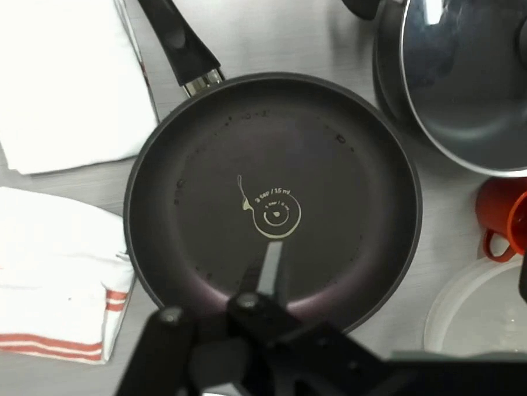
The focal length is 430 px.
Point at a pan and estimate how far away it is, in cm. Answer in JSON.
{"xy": [272, 163], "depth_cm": 48.1}
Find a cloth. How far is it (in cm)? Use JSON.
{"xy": [57, 73], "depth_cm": 42.7}
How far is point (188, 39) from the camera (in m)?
0.373
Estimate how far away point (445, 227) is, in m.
0.536
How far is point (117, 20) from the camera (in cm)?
42.2
